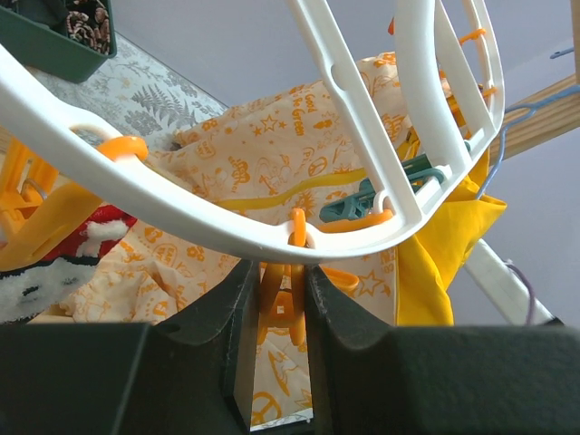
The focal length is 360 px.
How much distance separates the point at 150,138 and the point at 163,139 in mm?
29

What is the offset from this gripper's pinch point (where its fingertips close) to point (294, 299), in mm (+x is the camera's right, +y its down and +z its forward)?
(5, 10, -24)

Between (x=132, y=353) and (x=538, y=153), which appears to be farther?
(x=538, y=153)

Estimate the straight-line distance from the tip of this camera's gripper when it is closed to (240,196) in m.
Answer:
0.399

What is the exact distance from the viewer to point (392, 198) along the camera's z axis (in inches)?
6.21

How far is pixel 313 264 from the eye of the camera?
0.124 meters

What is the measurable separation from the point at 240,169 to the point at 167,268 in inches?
7.55

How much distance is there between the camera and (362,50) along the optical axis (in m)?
0.827

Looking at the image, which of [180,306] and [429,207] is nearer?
[429,207]

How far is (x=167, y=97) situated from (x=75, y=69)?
0.684 feet

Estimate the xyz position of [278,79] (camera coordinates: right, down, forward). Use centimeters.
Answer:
(-1.0, -35.0, 87.8)

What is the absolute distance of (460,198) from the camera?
0.974 ft

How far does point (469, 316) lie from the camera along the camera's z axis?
0.825 meters

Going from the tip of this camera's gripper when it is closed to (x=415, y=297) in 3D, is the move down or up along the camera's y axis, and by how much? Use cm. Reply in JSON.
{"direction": "down", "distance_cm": 3.8}

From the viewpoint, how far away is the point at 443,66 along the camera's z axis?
0.254m

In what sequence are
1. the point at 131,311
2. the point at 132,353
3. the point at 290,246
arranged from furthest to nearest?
the point at 131,311 > the point at 290,246 > the point at 132,353

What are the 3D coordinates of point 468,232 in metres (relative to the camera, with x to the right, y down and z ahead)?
(0.142, 0.009, 0.271)

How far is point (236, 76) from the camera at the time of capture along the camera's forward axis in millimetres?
856

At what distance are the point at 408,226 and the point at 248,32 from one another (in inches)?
29.08

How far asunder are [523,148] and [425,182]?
0.209 m

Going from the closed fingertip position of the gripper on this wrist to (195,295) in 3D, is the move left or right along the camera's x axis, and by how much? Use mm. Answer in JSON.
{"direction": "left", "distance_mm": 104}

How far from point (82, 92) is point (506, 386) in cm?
67.2

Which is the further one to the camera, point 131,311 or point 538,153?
point 538,153

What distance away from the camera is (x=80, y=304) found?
38.3cm

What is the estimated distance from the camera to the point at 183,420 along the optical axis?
4.2 centimetres

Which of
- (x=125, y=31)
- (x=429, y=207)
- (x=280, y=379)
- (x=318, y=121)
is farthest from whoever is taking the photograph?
(x=125, y=31)

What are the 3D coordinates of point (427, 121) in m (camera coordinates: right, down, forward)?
(0.084, -0.057, 0.205)
